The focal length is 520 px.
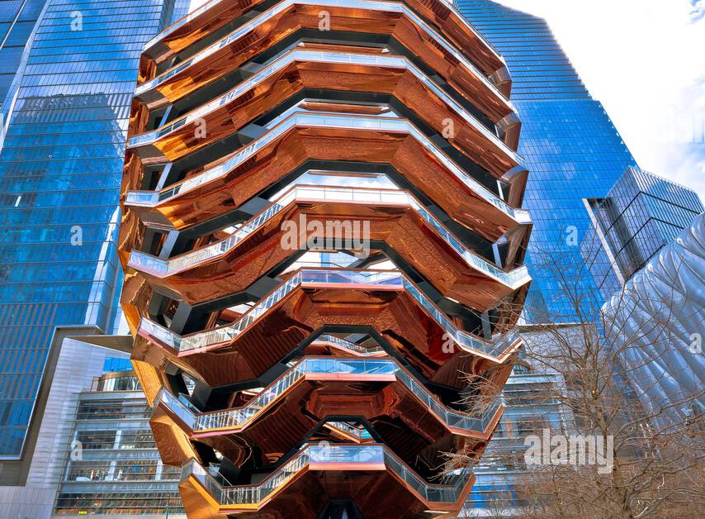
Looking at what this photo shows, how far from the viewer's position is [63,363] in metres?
64.9

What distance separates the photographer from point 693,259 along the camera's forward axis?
50.0m

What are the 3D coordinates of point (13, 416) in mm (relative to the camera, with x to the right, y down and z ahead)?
(-42077, 19490, 61190)

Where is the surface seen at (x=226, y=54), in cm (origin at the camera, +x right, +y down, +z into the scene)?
(-827, -1336, 3365)

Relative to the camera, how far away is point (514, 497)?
172ft

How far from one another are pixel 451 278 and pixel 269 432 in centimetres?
1322

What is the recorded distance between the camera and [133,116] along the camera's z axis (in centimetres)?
3637

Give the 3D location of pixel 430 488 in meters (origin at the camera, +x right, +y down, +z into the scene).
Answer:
(3.80, 11.29, 25.32)

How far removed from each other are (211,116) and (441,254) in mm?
16054

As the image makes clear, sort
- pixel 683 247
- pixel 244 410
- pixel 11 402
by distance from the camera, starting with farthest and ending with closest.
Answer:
pixel 11 402
pixel 683 247
pixel 244 410

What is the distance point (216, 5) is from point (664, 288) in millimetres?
49931

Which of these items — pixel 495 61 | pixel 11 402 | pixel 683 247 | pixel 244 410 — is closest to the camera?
pixel 244 410

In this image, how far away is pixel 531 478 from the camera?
111 ft

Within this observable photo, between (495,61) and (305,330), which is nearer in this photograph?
(305,330)

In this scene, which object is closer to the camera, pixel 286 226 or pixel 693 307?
pixel 286 226

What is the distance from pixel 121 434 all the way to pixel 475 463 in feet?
174

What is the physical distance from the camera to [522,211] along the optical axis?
110 ft

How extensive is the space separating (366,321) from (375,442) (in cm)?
619

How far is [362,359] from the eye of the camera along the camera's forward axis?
24769 mm

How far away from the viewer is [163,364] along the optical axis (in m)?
30.1

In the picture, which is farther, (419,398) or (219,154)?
(219,154)

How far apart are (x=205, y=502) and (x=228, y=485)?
4.51 feet

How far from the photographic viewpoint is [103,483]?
58962 millimetres
